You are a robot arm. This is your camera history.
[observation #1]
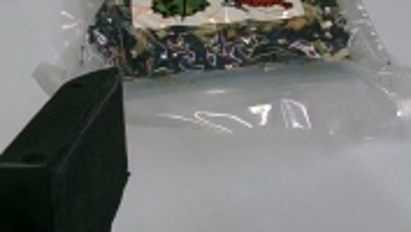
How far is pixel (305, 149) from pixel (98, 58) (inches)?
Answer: about 4.6 in
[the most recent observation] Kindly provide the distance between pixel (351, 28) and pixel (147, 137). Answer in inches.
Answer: about 5.1 in
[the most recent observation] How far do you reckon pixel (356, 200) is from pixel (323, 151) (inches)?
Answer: about 1.1 in
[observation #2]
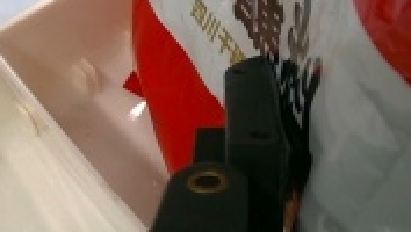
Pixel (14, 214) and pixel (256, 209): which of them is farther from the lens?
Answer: pixel (14, 214)
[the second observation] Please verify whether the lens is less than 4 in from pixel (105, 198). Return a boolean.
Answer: false
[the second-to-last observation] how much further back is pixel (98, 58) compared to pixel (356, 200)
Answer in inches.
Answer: about 1.6 in
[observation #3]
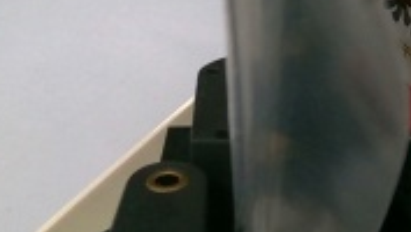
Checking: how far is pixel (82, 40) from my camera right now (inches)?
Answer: about 13.8 in
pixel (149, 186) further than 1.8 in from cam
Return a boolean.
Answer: true
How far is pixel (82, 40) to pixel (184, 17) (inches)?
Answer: about 2.8 in
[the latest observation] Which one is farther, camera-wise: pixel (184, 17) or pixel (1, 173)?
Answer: pixel (184, 17)
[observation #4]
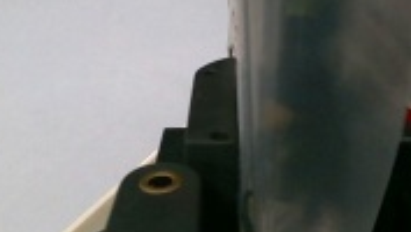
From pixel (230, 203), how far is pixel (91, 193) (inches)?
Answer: about 8.7 in
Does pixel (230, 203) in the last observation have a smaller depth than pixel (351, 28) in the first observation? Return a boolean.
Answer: true
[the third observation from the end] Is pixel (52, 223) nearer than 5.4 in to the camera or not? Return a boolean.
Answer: false
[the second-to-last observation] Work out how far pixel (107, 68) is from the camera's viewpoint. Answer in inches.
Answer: about 13.0 in
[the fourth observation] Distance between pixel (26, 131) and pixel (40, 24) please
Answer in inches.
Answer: about 4.8 in
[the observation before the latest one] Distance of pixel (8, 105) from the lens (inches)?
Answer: about 12.6 in
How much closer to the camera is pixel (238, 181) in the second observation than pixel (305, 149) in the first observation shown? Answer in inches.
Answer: 6.9 in
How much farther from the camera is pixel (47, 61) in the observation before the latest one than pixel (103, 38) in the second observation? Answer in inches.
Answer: 5.7 in
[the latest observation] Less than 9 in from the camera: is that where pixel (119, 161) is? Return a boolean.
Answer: false
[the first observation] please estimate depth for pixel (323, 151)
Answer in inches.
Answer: about 9.6 in
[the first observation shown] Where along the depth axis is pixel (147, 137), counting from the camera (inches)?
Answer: about 10.1 in
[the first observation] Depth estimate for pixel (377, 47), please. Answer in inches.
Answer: about 10.7 in
